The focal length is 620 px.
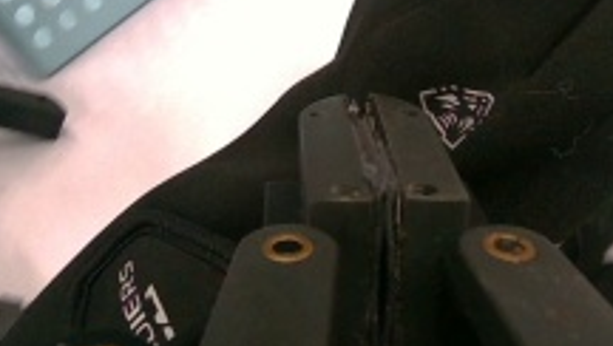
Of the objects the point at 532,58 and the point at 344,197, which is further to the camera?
the point at 532,58

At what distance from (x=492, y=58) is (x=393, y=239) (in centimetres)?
5.8

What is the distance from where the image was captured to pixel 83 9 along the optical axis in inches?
11.73

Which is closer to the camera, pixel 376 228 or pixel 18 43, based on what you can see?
pixel 376 228

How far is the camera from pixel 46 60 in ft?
0.986

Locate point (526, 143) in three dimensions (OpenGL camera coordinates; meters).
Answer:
(0.041, 0.006, -0.115)

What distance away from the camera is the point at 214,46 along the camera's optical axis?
293 millimetres

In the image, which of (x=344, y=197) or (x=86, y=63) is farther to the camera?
(x=86, y=63)

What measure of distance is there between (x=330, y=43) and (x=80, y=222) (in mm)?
132

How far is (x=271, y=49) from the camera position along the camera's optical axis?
11.14 inches

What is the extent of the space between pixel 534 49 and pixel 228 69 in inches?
7.27

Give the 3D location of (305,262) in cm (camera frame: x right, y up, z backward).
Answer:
(0.0, -1.0, -6.9)

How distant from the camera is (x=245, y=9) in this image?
11.88 inches

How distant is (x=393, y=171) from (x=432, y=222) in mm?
10

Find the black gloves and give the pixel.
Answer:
(560,43)

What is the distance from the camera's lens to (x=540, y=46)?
0.390 ft

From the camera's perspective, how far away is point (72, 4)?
11.46 inches

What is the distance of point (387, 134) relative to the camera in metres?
0.093
